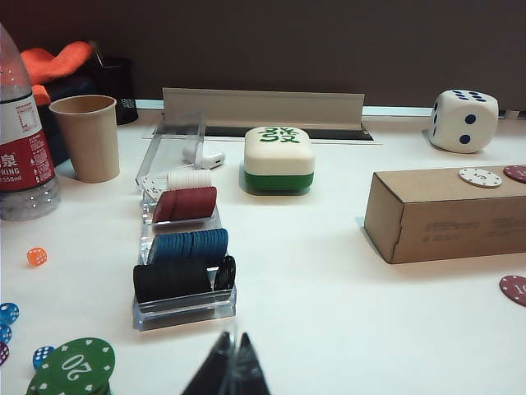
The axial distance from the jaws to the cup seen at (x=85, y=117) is 13.6 inches.
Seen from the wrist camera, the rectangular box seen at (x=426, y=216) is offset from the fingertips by 5.7 inches right.
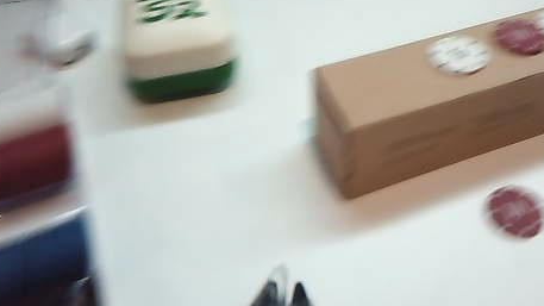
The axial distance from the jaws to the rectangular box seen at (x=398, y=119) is 8.6 inches.
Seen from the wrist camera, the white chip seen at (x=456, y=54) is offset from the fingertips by 3.5 inches right.
